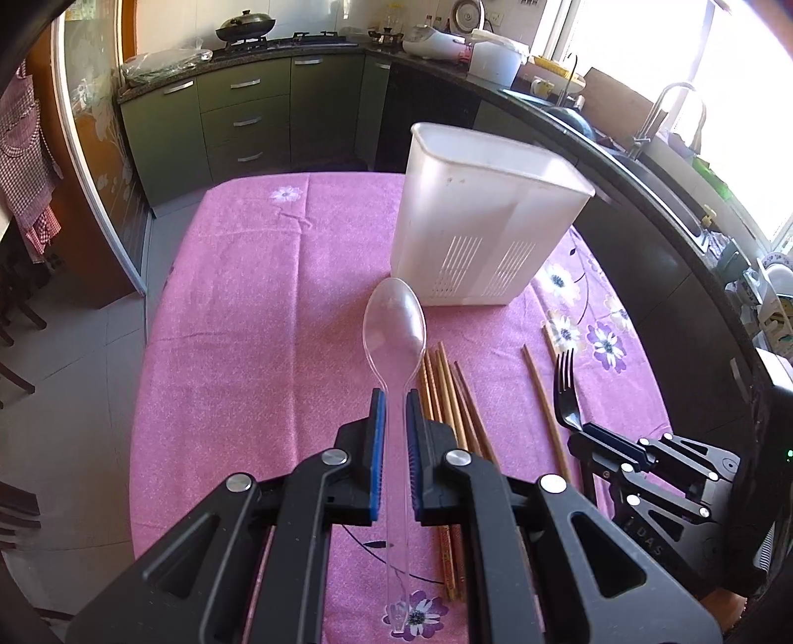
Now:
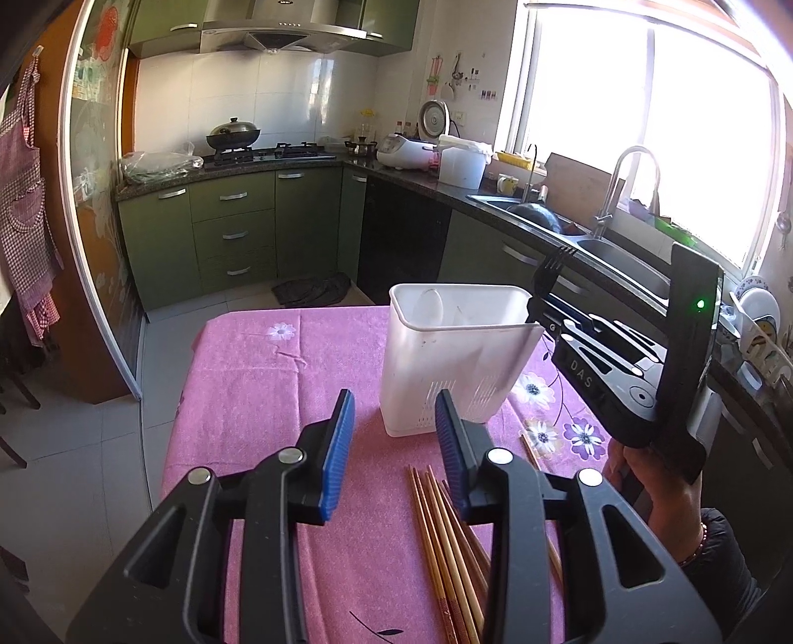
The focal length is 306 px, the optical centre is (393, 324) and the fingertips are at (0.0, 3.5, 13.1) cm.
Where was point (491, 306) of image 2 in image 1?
[527, 168]
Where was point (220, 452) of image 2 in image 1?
[206, 321]
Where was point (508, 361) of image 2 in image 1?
[542, 229]
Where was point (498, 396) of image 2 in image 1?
[525, 273]
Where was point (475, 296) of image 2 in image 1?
[510, 152]
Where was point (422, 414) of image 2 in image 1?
[438, 279]
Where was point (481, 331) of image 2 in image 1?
[517, 181]
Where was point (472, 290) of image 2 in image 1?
[506, 146]
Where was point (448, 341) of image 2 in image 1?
[479, 184]
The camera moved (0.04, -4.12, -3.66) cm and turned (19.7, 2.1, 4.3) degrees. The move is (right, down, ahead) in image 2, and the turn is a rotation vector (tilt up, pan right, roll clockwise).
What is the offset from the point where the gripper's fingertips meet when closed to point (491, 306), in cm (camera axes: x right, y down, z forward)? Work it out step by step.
Same point in image 1: (527, 168)
Lens distortion: too large to triangulate
Depth ≈ 29.9 cm
Right of the camera ≈ 10.0 cm
Down from the camera ≈ -1.9 cm
From the fingertips = (right, down, depth) − fingertips = (10.0, -1.9, 29.9) − (0.0, 3.5, 13.1) = (10.0, -5.4, 16.8) cm
Would the fingertips close on that exact spot? no
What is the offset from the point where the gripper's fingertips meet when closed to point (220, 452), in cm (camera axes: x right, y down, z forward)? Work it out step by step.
Same point in image 1: (206, 321)
Lens distortion: too large to triangulate
Depth ≈ 26.3 cm
Right of the camera ≈ -18.2 cm
Down from the camera ≈ 13.4 cm
From the fingertips = (right, down, depth) − fingertips = (-18.2, 13.4, 26.3) − (0.0, 3.5, 13.1) = (-18.2, 9.9, 13.2) cm
Would the fingertips close on that exact spot? no
